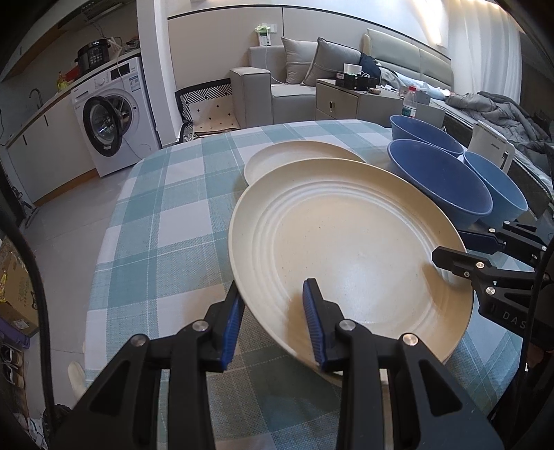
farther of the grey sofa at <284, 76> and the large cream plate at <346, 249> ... grey sofa
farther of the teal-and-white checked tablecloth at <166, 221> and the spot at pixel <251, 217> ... teal-and-white checked tablecloth at <166, 221>
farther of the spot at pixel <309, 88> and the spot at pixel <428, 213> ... spot at pixel <309, 88>
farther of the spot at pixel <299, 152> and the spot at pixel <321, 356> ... spot at pixel <299, 152>
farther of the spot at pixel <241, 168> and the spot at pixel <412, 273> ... spot at pixel <241, 168>
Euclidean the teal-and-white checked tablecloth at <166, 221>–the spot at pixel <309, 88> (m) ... 1.536
